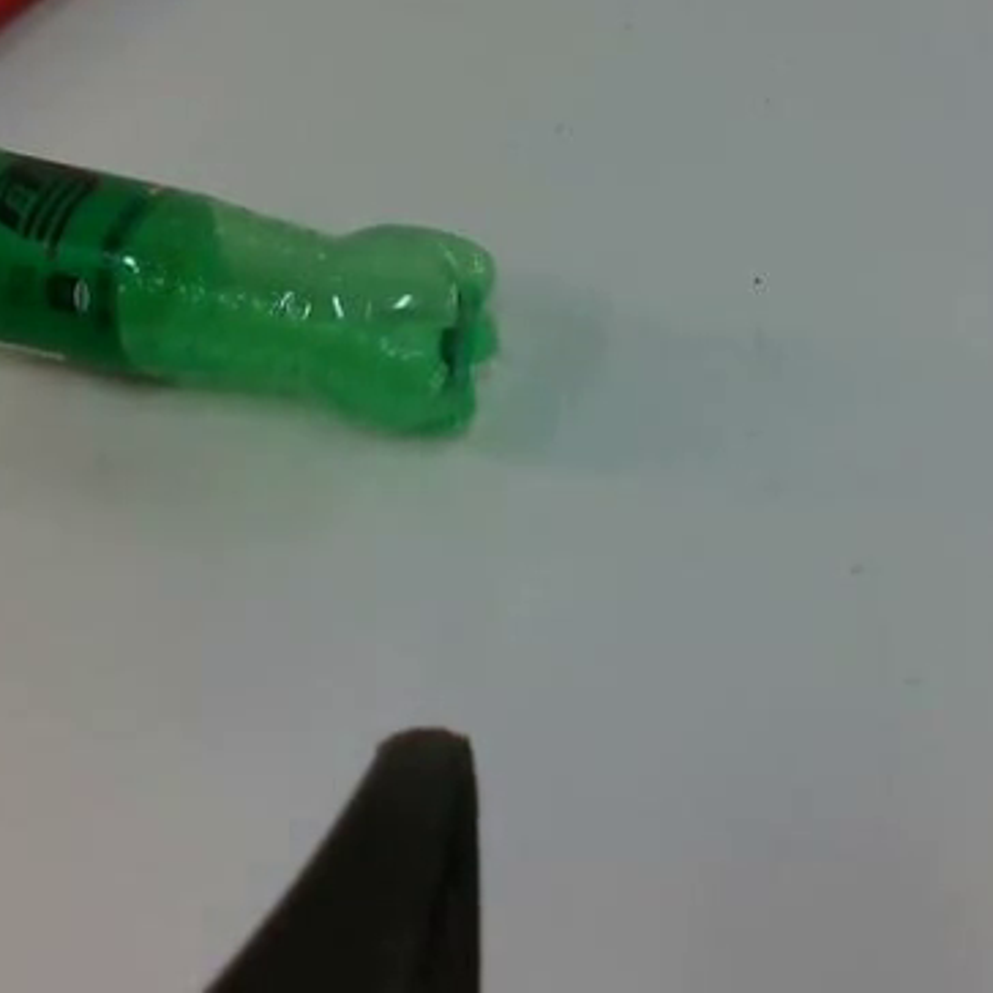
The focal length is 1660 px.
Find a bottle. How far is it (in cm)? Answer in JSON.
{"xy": [105, 271], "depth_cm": 46.7}
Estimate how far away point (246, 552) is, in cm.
46.8
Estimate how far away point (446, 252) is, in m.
0.474
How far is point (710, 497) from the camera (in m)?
0.473
